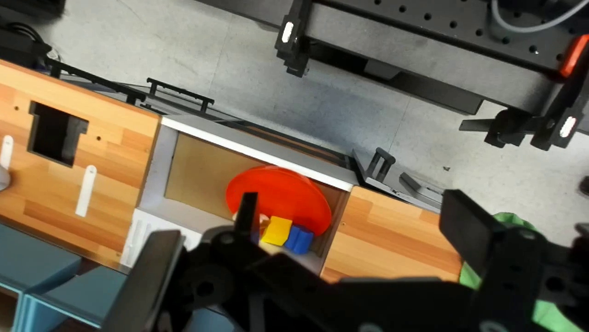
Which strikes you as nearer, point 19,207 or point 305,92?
point 19,207

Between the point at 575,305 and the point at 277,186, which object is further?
the point at 277,186

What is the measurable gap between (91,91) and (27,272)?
1.012 feet

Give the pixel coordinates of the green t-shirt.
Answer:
(551, 316)

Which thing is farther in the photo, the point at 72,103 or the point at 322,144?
the point at 322,144

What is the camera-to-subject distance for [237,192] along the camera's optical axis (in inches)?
23.68

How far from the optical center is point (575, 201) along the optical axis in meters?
1.055

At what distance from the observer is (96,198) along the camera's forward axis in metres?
0.611

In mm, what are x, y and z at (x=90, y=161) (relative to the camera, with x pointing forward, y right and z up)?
(604, -367, 10)

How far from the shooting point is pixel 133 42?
1218 mm

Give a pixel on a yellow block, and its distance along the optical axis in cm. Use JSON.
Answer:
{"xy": [277, 230], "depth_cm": 61.7}

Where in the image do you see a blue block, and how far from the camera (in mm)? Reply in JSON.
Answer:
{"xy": [299, 240], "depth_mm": 603}

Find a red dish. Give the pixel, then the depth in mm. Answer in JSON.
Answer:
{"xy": [285, 196], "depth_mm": 596}

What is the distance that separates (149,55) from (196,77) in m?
0.195

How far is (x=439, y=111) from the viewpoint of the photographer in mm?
1087

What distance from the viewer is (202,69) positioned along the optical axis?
1.192 meters

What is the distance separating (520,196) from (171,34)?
50.87 inches

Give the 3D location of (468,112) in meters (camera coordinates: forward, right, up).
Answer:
(1.044, 0.533, 0.168)

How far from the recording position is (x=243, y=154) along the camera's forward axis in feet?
2.079

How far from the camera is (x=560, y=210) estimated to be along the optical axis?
1068mm

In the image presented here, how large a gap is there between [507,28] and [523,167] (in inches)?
35.72
